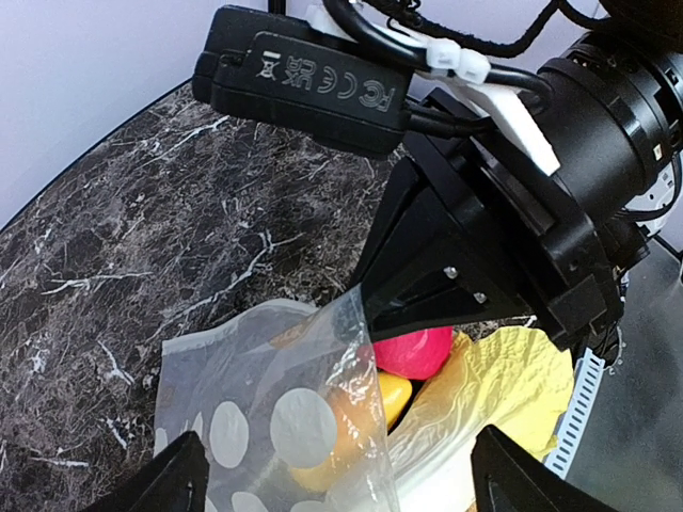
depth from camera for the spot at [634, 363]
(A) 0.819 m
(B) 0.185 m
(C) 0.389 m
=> (C) 0.389 m
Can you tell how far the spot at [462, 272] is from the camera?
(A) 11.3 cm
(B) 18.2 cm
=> (A) 11.3 cm
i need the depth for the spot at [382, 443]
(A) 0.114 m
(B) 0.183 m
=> (A) 0.114 m
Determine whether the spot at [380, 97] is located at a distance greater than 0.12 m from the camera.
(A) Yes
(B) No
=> (B) No
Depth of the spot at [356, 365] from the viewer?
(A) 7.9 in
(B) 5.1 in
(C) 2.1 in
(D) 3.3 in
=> (B) 5.1 in
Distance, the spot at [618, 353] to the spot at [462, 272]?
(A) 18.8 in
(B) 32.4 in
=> (A) 18.8 in
